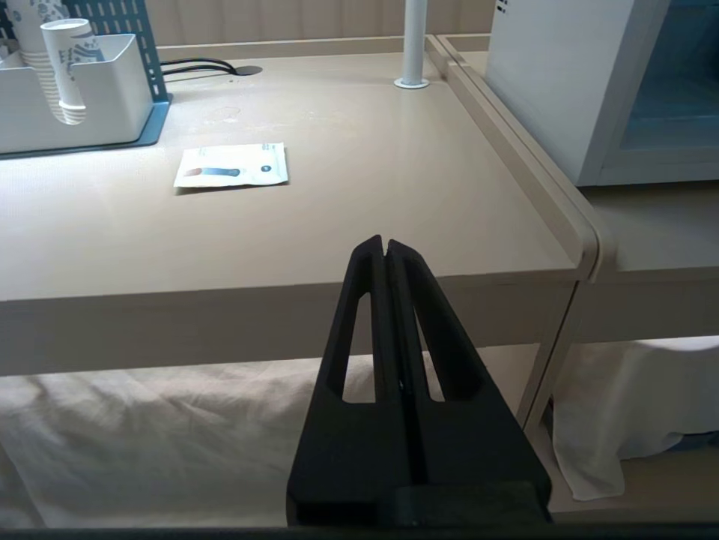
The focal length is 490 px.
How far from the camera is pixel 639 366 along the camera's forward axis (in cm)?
71.4

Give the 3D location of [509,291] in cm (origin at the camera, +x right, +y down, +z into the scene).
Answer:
(13.3, 1.9, 43.9)

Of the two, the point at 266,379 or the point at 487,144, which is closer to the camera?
the point at 487,144

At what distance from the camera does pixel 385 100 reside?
74.7 centimetres

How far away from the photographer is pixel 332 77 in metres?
0.839

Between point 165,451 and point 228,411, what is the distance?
0.401 ft

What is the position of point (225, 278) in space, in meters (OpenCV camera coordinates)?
(-0.116, 0.008, 0.417)

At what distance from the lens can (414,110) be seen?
718 mm

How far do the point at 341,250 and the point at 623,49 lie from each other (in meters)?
0.297

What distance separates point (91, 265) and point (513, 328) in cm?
39.6

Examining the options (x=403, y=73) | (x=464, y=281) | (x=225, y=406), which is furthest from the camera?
(x=403, y=73)

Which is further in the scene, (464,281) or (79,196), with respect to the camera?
(79,196)

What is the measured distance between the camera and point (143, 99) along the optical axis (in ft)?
2.229

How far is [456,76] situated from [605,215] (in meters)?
0.381

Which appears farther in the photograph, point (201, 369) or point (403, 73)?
point (403, 73)

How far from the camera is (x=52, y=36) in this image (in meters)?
0.554

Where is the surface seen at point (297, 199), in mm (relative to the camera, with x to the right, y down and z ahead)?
(-66, -75, 521)

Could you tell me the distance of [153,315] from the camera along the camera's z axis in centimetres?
42.0

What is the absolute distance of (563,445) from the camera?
2.659 feet

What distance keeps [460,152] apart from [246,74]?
1.499 feet

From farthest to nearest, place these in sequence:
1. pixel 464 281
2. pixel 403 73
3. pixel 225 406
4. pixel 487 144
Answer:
pixel 403 73 > pixel 225 406 > pixel 487 144 > pixel 464 281

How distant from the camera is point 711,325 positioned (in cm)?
49.1

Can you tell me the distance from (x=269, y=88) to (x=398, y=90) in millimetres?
210
